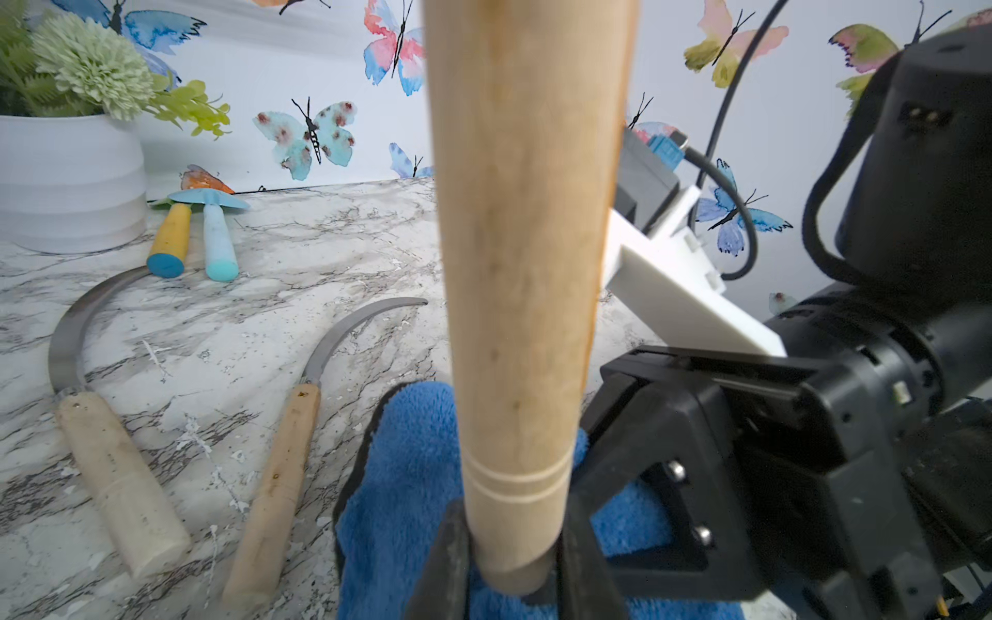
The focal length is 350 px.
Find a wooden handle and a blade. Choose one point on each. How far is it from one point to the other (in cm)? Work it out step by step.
Wooden handle: at (260, 558), depth ≈ 18.3 cm
Blade: at (342, 328), depth ≈ 33.2 cm
Offset in the image plane ≈ 11.1 cm
Depth offset = 33.2 − 18.3 = 14.9 cm
Total distance = √(offset in the image plane² + depth offset²) = √(11.1² + 14.9²) = 18.6 cm
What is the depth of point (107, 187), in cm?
30.5
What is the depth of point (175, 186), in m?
0.44
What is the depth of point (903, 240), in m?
0.10
